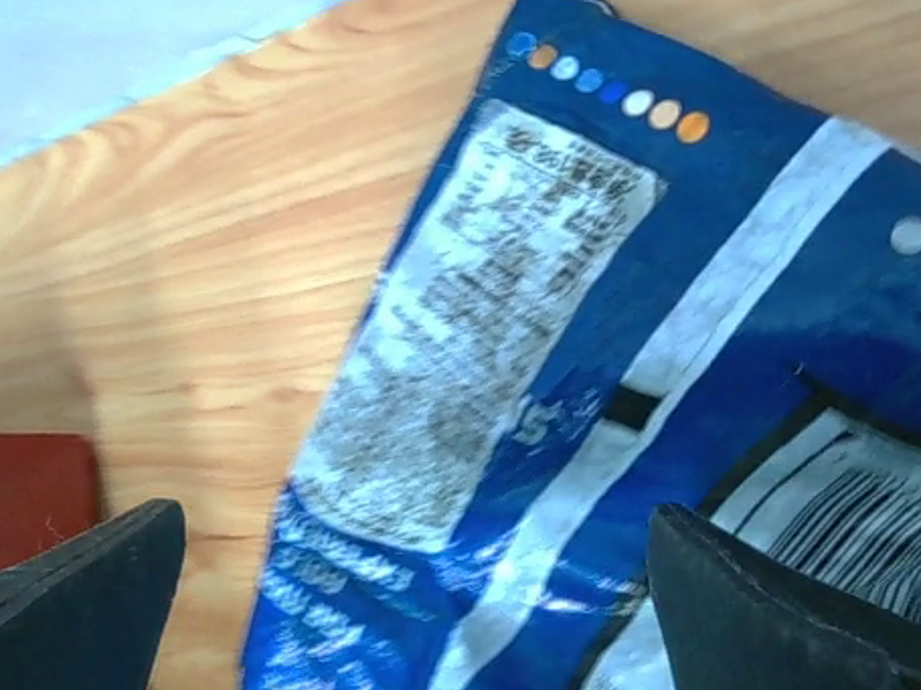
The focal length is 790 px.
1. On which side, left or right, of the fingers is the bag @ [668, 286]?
Right.
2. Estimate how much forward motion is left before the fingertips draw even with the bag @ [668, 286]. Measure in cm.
2.6 centimeters.
